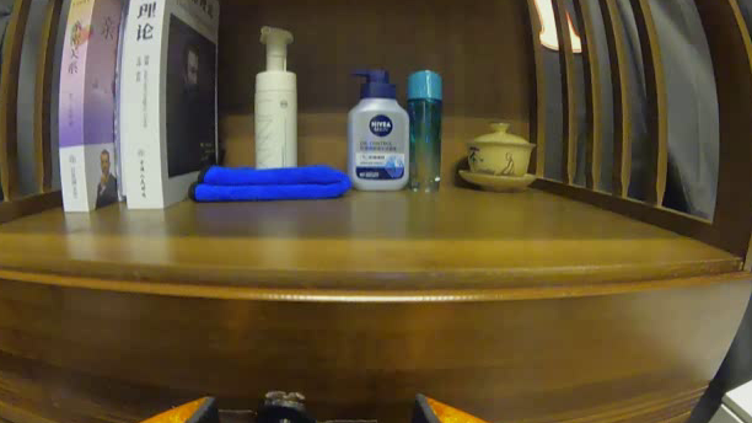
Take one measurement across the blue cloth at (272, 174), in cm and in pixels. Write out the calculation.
Actual span: about 12.3 cm
Edges: (204, 174), (347, 175)
Apparent span = sqrt((347 - 204)^2 + (175 - 174)^2) = 143 px
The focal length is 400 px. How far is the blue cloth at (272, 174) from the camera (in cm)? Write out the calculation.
Depth = focal length * actual span / apparent span = 400 * 12.3 / 143 = 34.4 cm
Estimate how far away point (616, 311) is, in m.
0.15
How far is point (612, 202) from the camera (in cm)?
29.2
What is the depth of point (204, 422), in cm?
12.6
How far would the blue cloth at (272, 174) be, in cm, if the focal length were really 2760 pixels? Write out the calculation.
Depth = focal length * actual span / apparent span = 2760 * 12.3 / 143 = 237.4 cm
